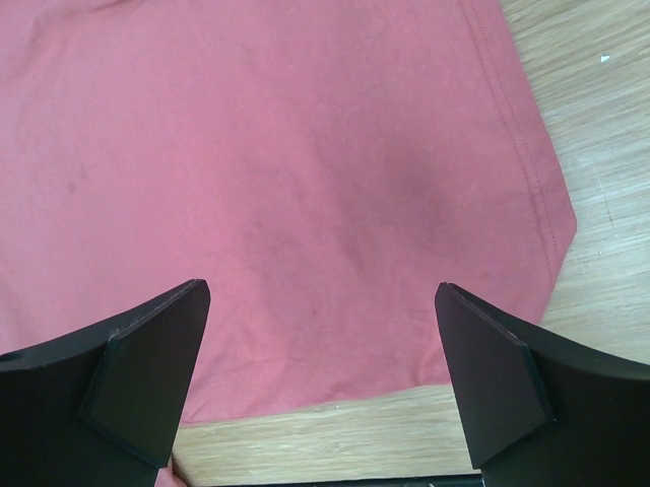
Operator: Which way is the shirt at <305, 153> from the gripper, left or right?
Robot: Left
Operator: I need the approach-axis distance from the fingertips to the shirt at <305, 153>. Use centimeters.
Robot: 15.1 centimeters
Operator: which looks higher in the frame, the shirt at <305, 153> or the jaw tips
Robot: The shirt at <305, 153>
